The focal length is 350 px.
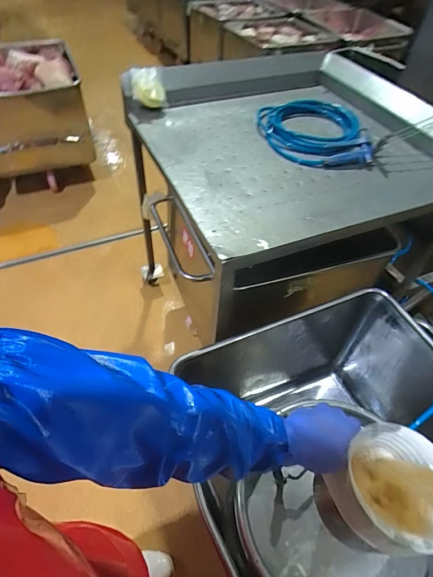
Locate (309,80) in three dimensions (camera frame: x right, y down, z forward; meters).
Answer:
(0.354, -0.796, 1.390)

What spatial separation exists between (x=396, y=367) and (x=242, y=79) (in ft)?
3.62

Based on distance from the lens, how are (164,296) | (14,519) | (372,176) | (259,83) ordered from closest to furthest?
(14,519), (372,176), (259,83), (164,296)

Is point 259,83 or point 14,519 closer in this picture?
point 14,519

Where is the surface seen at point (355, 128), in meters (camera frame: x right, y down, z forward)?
(0.451, -0.520, 1.177)

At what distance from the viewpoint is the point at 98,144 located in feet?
8.08

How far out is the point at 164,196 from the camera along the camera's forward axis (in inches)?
49.61

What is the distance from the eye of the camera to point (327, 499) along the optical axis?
578mm

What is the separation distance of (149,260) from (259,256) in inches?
44.62

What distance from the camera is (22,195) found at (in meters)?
2.36

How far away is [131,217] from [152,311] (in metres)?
0.65

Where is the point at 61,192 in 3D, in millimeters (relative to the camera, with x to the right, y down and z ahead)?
(-1053, -646, 2372)

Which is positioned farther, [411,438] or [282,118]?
[282,118]

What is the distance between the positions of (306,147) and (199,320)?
2.901 feet

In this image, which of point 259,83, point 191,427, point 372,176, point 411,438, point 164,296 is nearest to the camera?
point 191,427

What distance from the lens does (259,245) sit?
2.693 feet

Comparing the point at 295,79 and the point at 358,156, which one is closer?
the point at 358,156

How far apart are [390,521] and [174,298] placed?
1382 millimetres

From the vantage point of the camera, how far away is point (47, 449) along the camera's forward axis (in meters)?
0.26

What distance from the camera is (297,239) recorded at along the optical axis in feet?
2.74

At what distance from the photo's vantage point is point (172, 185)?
37.61 inches

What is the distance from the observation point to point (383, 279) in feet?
4.52

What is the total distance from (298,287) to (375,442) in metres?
0.61
